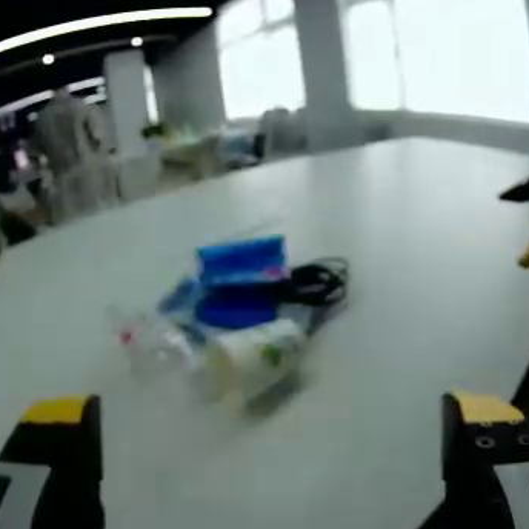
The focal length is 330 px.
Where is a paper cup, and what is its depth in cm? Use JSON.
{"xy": [251, 359], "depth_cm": 26.9}
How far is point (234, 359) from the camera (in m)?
0.263
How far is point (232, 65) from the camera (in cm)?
394.0
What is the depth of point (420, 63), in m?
2.073
